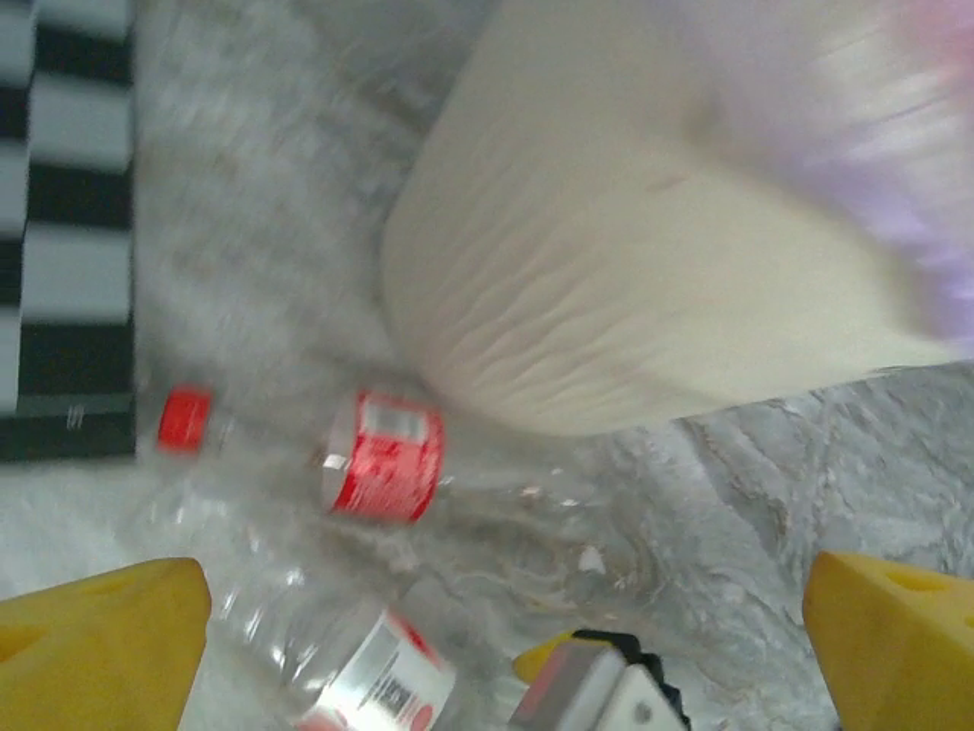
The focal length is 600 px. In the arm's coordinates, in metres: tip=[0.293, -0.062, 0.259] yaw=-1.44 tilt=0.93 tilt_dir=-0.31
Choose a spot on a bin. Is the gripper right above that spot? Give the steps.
Bin: at (609, 290)
Where the gripper would land: (253, 593)
Error right in the image: about 0.078 m
Error up in the image: about 0.100 m
Image right, in the arm's axes = (cos(yaw), sin(yaw)) = (cos(-1.44), sin(-1.44)) = (0.130, -0.991)
Image up, in the arm's axes = (-sin(yaw), cos(yaw)) = (0.991, 0.130)
Move = error right * image right + error up * image up = 0.078 * (0.130, -0.991) + 0.100 * (0.991, 0.130) = (0.109, -0.064) m
Target = tip + move = (0.293, -0.062) + (0.109, -0.064) = (0.402, -0.126) m
Length of the move = sqrt(0.109^2 + (-0.064)^2) = 0.126 m
Lined up (within 0.02 m)? 0.126 >= 0.02, so no
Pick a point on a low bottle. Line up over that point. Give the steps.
Low bottle: at (382, 684)
Where the gripper would land: (253, 593)
Error right in the image: about 0.049 m
Error up in the image: about -0.038 m
Image right, in the arm's axes = (cos(yaw), sin(yaw)) = (cos(-1.44), sin(-1.44)) = (0.130, -0.991)
Image up, in the arm's axes = (-sin(yaw), cos(yaw)) = (0.991, 0.130)
Move = error right * image right + error up * image up = 0.049 * (0.130, -0.991) + (-0.038) * (0.991, 0.130) = (-0.031, -0.053) m
Target = tip + move = (0.293, -0.062) + (-0.031, -0.053) = (0.262, -0.115) m
Length of the move = sqrt((-0.031)^2 + (-0.053)^2) = 0.061 m
Lined up before moving (within 0.02 m)? 0.061 >= 0.02, so no
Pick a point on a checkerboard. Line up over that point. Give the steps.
Checkerboard: at (69, 227)
Where the gripper would land: (253, 593)
Error right in the image: about -0.108 m
Error up in the image: about 0.155 m
Image right, in the arm's axes = (cos(yaw), sin(yaw)) = (cos(-1.44), sin(-1.44)) = (0.130, -0.991)
Image up, in the arm's axes = (-sin(yaw), cos(yaw)) = (0.991, 0.130)
Move = error right * image right + error up * image up = -0.108 * (0.130, -0.991) + 0.155 * (0.991, 0.130) = (0.140, 0.127) m
Target = tip + move = (0.293, -0.062) + (0.140, 0.127) = (0.433, 0.065) m
Length of the move = sqrt(0.140^2 + 0.127^2) = 0.189 m
Lined up before moving (within 0.02 m)? 0.189 >= 0.02, so no
